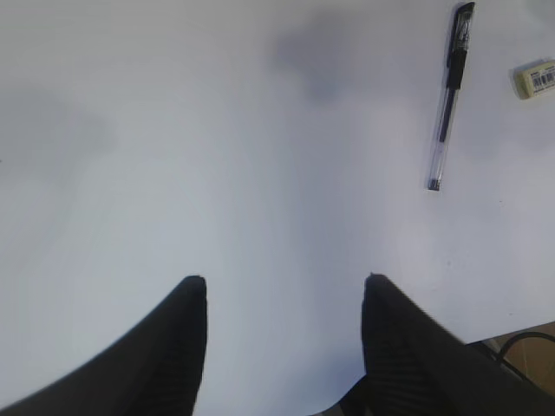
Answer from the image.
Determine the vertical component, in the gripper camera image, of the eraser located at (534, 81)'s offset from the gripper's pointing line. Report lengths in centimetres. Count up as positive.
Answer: 3.2
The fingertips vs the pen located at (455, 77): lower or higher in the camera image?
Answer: Lower
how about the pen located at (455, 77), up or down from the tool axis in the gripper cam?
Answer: up
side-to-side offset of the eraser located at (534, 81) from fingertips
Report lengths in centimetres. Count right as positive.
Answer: 20.3
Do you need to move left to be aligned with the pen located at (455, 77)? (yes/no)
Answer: No
